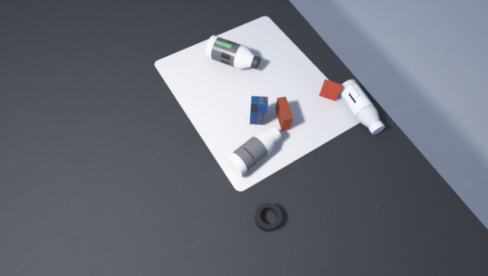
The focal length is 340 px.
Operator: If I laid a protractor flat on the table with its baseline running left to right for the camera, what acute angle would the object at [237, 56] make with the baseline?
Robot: 24°
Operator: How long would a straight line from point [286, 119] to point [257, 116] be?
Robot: 6.2 cm
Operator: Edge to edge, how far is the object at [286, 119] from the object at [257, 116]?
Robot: 2.7 cm
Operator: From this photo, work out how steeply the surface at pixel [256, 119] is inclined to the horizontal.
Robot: 90°
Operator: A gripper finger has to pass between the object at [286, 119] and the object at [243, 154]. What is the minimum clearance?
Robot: 2.4 cm
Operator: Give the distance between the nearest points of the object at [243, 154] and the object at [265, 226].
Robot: 6.8 cm
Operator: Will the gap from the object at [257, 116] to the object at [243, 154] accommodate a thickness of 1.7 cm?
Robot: yes
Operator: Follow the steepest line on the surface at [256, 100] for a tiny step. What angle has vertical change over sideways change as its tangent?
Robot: 0°
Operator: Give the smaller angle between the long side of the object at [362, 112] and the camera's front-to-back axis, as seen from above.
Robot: 25°
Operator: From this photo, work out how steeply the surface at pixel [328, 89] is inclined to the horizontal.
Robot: 90°
